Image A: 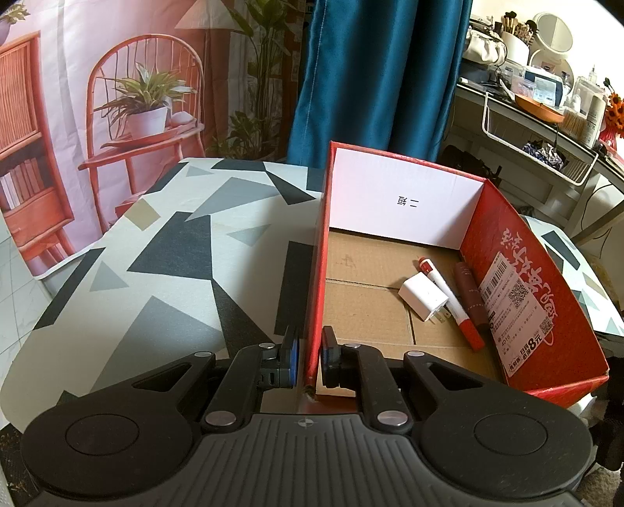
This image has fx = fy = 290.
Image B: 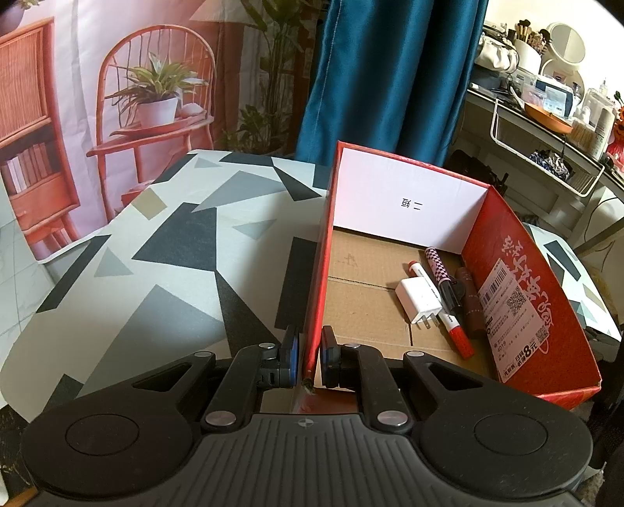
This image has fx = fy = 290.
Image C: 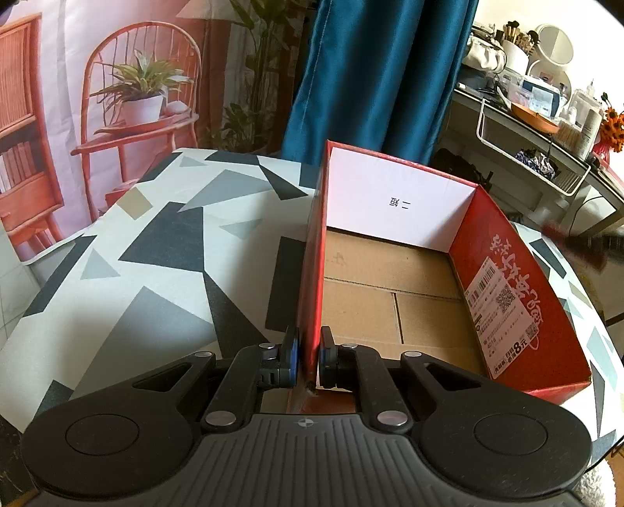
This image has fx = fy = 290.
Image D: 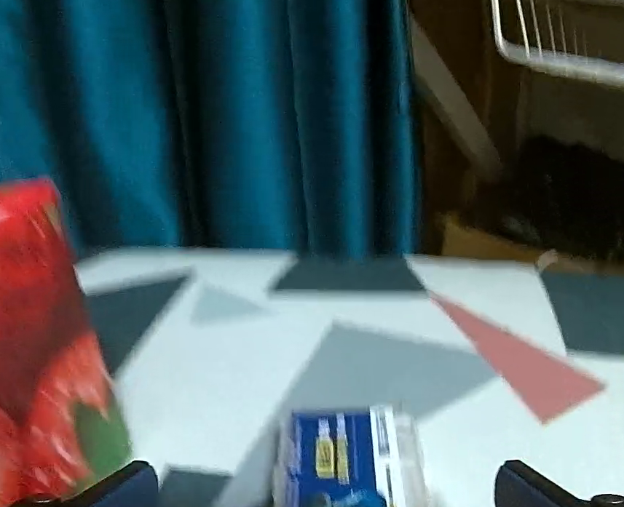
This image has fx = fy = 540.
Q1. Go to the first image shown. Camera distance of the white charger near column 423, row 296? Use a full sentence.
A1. The distance from the camera to the white charger near column 423, row 296 is 28.9 cm.

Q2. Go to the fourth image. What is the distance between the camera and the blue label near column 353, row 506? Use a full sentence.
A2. The z-distance from the camera to the blue label near column 353, row 506 is 17.0 cm.

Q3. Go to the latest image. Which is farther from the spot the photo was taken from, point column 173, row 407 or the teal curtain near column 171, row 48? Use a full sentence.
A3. Depth comparison of point column 173, row 407 and the teal curtain near column 171, row 48: the farther is the teal curtain near column 171, row 48.

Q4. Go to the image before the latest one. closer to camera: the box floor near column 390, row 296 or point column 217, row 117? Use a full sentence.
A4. Measured from the camera, the closer of the box floor near column 390, row 296 and point column 217, row 117 is the box floor near column 390, row 296.

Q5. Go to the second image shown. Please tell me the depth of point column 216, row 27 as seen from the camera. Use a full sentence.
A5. The z-distance from the camera to point column 216, row 27 is 67.8 cm.

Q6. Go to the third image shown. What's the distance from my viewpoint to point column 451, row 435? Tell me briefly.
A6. Point column 451, row 435 is at a depth of 5.0 cm.

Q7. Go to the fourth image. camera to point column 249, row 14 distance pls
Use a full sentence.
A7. In camera coordinates, point column 249, row 14 has a depth of 40.9 cm.

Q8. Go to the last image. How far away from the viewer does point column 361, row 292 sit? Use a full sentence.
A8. Relative to the camera, point column 361, row 292 sits at a depth of 36.5 cm.

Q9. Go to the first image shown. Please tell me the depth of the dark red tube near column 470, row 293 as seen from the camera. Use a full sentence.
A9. The camera depth at the dark red tube near column 470, row 293 is 30.5 cm.

